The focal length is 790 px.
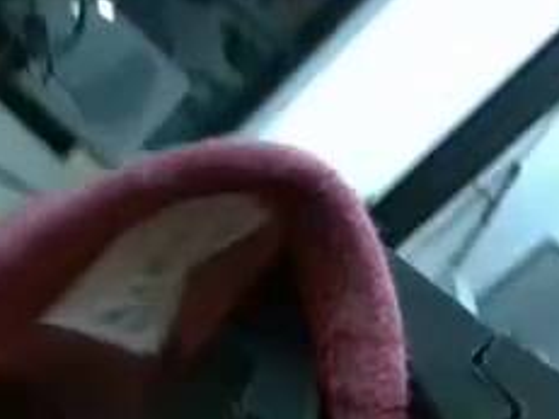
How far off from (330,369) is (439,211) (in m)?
0.585

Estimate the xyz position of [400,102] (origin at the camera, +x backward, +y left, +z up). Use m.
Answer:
(-3.063, -0.466, 0.418)

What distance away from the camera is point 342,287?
0.258 ft

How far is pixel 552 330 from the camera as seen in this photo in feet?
8.296

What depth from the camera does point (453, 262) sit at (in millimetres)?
3307

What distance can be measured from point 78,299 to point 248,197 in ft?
0.072

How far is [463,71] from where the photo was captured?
2998 millimetres

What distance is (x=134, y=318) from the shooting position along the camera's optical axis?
87mm

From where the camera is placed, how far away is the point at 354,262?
79 millimetres

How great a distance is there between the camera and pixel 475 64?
2.983 m

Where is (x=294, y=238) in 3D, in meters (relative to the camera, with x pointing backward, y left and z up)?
(-0.083, -0.001, -0.003)

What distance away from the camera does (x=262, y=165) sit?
0.262 feet

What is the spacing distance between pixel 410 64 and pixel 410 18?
0.582 ft

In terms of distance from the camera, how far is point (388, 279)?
3.18 inches

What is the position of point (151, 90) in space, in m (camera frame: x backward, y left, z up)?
(-1.270, 0.212, 0.196)
